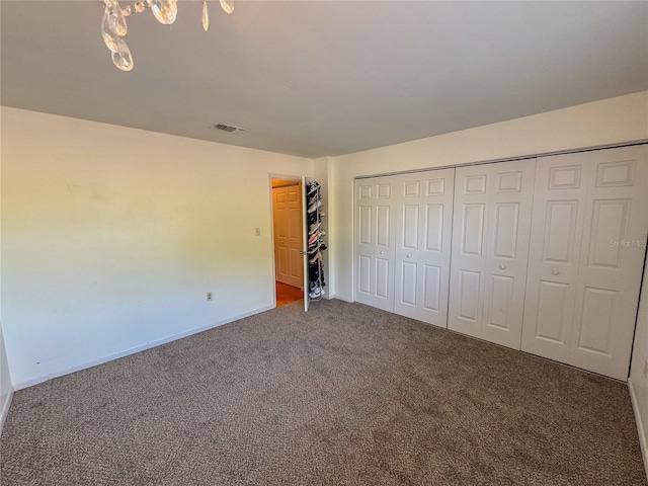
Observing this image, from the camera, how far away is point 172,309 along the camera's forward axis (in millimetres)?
3023

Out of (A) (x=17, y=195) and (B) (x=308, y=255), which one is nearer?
(A) (x=17, y=195)

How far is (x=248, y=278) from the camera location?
3656 millimetres

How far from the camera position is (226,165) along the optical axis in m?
3.30

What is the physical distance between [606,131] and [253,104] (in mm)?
2735

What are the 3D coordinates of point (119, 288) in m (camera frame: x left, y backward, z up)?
(1.99, -2.65, -0.44)

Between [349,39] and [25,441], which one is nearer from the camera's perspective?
[349,39]

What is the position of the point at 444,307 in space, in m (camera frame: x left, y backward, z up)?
(-1.42, -3.20, -0.76)

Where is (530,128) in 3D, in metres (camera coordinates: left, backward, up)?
(-1.84, -2.42, 1.02)

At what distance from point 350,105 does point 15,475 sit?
3.07 m

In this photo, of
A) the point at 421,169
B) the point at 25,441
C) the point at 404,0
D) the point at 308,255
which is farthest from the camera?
the point at 308,255

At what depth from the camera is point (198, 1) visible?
108 centimetres

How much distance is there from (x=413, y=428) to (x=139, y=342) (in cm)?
271

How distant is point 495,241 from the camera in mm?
2750

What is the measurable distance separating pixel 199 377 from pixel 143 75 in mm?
2289

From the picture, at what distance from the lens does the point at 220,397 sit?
209 cm

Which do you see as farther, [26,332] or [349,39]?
[26,332]

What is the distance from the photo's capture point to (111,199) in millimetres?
2551

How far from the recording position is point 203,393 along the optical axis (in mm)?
2145

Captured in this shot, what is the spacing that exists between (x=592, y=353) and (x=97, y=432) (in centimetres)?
382

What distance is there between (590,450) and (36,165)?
4.33 metres

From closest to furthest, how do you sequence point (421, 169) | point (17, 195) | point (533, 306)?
point (17, 195) < point (533, 306) < point (421, 169)

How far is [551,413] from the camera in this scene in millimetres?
1876
